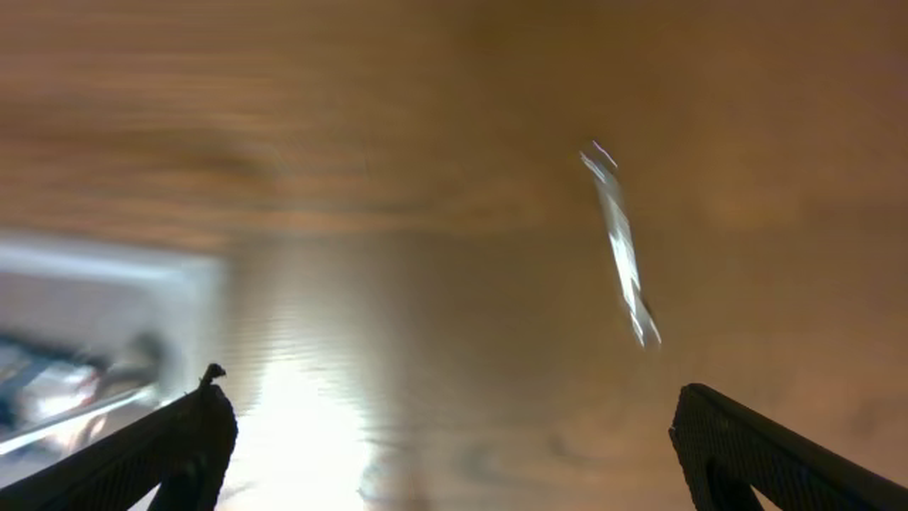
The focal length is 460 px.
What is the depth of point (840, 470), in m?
0.062
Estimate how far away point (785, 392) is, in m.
0.425
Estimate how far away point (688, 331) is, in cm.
39.9
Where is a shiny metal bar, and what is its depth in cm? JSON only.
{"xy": [598, 161], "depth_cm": 36.2}
